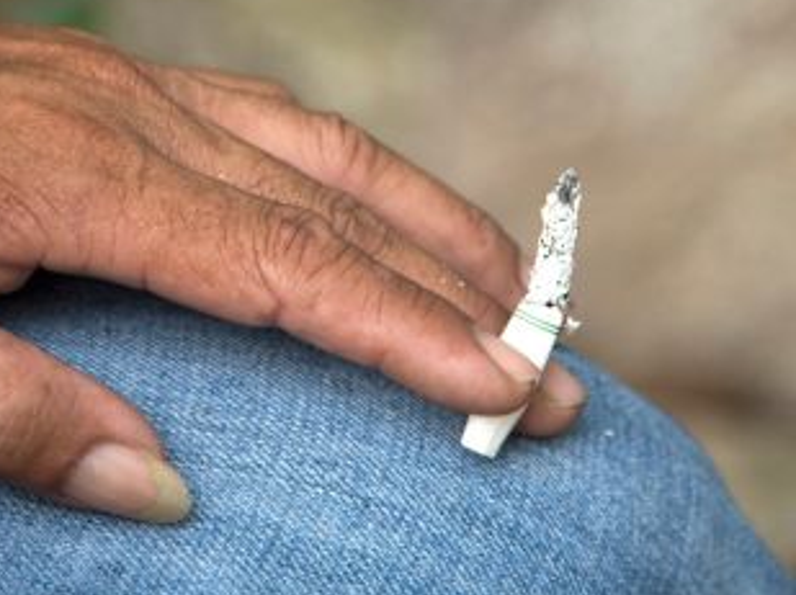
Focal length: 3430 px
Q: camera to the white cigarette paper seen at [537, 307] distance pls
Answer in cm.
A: 54.1 cm
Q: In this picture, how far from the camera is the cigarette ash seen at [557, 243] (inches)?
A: 21.2 in
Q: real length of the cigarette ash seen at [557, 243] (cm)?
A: 2.2 cm
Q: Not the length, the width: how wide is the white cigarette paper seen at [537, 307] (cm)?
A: 0.7 cm
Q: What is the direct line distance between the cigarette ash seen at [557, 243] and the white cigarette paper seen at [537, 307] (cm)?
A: 1.1 cm
